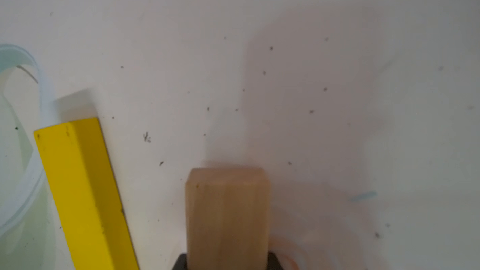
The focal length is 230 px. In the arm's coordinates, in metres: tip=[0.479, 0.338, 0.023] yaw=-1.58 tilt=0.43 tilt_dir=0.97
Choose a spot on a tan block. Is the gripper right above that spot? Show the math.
Tan block: at (227, 219)
Where the gripper would land: (227, 261)
Error right in the picture: about 0.004 m
Error up in the picture: about 0.026 m
Picture right, in the arm's axes = (cos(yaw), sin(yaw)) = (cos(-1.58), sin(-1.58)) = (-0.009, -1.000)
Picture up, in the arm's axes = (-sin(yaw), cos(yaw)) = (1.000, -0.009)
Move = error right * picture right + error up * picture up = 0.004 * (-0.009, -1.000) + 0.026 * (1.000, -0.009) = (0.026, -0.004) m
Target = tip + move = (0.479, 0.338) + (0.026, -0.004) = (0.505, 0.334) m
Distance to move = sqrt(0.026^2 + (-0.004)^2) = 0.026 m
Lined up (within 0.02 m)? 0.026 >= 0.02, so no
